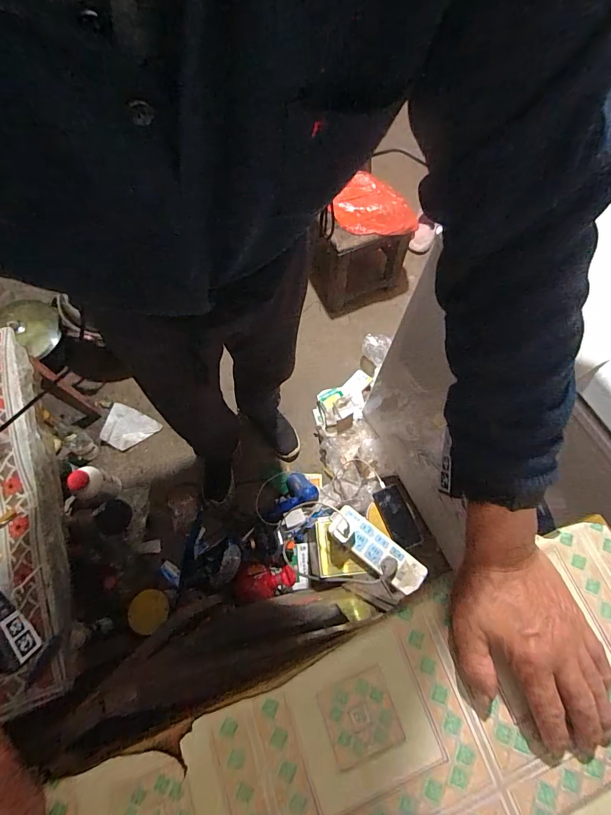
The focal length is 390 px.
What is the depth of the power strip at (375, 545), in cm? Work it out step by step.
Edges: (336, 516), (420, 587)
Real size across the view ~ 24.6 cm
Size in pixels = sqrt((420 - 336)**2 + (587 - 516)**2) = 110 px
Depth = focal length * real size / size in pixels = 390 * 24.6 / 110 = 87.2 cm
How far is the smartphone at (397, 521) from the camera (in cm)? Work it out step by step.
Edges: (385, 486), (412, 548)
Real size across the view ~ 18.1 cm
Size in pixels = sqrt((412 - 385)**2 + (548 - 486)**2) = 68 px
Depth = focal length * real size / size in pixels = 390 * 18.1 / 68 = 103.8 cm
